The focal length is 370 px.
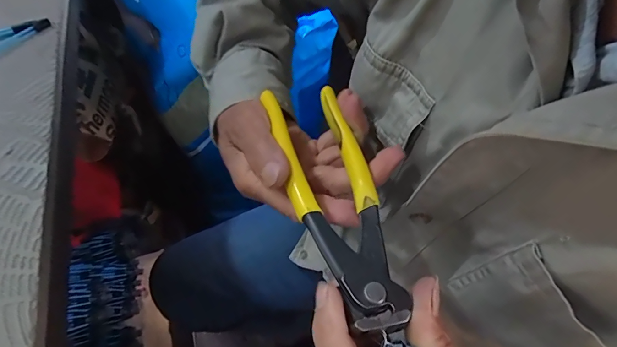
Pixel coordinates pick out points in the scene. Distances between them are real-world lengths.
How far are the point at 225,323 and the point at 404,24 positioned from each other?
0.47m

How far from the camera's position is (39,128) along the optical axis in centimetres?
32.5

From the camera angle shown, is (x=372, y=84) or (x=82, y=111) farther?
(x=82, y=111)

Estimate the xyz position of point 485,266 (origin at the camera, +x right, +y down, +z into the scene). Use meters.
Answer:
(0.103, 0.054, 0.213)

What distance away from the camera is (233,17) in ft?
0.92

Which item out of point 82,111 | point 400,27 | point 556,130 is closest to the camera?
point 556,130

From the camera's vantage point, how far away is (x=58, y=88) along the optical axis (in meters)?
0.36

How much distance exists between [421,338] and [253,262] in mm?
360

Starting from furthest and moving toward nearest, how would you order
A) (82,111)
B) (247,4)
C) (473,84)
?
(82,111)
(247,4)
(473,84)

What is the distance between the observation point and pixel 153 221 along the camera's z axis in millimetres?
921

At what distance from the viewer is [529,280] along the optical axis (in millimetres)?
186

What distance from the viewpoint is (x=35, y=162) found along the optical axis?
12.13 inches

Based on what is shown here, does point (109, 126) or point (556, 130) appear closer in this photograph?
point (556, 130)

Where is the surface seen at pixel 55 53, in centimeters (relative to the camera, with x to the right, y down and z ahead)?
(-25.5, -12.1, 37.1)

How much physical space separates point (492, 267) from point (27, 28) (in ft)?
1.55

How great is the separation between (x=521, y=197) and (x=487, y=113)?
4.5 cm

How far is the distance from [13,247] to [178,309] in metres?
0.24

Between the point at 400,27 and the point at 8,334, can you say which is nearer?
the point at 400,27

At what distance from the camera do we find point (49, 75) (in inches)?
14.02

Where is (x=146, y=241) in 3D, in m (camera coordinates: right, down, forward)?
(-0.408, 0.172, 0.925)

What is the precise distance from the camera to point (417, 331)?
153 mm

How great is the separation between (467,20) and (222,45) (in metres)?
0.18

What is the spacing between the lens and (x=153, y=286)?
1.596ft
